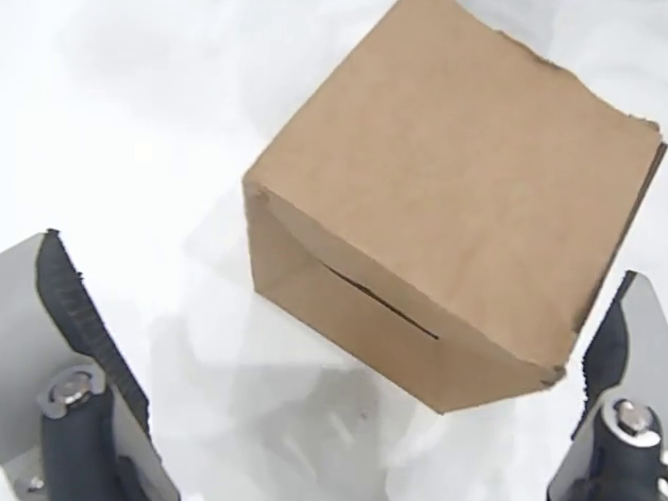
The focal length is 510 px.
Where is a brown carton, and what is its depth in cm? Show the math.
Pixel: (439, 212)
Endpoints: (295, 113), (593, 297)
Span in pixels = √((593 - 295)² + (297 - 113)²) = 350 px
True span ≈ 8.0 cm
Depth = focal length · true span / span in pixels = 510 · 8.0 / 350 = 11.7 cm
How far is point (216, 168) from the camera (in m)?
0.197
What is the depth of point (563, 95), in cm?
13.4
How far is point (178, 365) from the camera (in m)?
0.168
